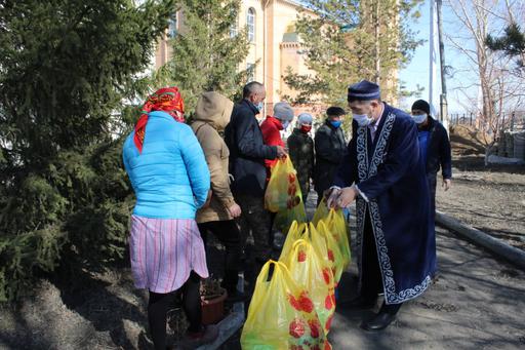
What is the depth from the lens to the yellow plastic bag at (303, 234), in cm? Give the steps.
Edge pixels: (279, 256), (325, 256)
Real size across the view ≈ 33.3 cm
Size in the image = 325 − 279 = 46 px
Focal length ≈ 460 px
Distance = focal length × real size ÷ size in the image = 460 × 33.3 ÷ 46 = 333.0 cm
